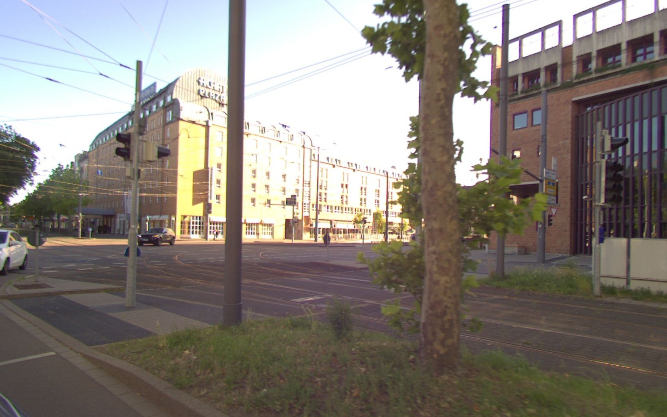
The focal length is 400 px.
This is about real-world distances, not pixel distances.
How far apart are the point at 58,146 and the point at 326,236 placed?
1376 centimetres

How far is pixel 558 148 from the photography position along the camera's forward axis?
34.5 m

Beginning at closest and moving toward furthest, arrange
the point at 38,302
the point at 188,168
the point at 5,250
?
the point at 38,302, the point at 5,250, the point at 188,168

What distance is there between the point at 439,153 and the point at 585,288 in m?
9.47

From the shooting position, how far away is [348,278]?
13365 millimetres

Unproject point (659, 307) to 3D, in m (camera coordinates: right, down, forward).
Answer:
(7.26, 2.14, 8.78)

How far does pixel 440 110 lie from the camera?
324 cm

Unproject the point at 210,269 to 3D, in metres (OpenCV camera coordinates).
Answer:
(-4.82, 2.33, 15.80)

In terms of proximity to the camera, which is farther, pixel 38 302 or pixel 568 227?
pixel 568 227

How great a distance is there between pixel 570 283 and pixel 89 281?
548 inches

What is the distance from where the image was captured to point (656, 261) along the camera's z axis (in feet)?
34.3

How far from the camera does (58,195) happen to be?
60.6 meters

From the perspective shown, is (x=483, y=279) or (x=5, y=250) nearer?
(x=483, y=279)

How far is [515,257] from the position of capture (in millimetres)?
30289

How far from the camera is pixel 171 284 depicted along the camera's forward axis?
11248 mm

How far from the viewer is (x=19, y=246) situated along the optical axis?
14402mm

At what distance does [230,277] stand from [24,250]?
8212mm

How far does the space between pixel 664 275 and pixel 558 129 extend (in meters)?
27.8

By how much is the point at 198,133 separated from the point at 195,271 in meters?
59.8

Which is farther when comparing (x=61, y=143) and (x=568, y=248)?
(x=568, y=248)

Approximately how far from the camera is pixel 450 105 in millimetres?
3241

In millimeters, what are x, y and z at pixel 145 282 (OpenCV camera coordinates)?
(-5488, 2093, 11777)

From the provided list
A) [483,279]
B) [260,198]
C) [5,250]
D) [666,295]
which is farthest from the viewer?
[260,198]
